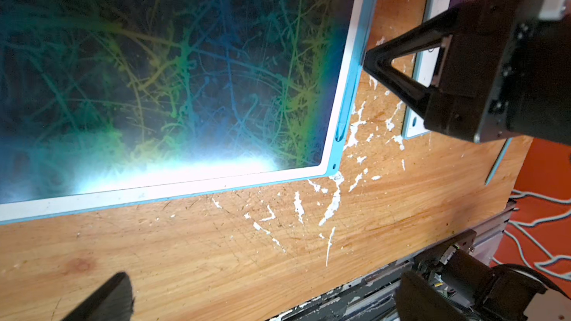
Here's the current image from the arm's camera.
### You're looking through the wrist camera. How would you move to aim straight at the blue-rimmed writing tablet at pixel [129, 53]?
7.0 cm left, 6.3 cm up

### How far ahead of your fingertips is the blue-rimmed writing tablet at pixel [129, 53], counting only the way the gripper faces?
8.0 cm

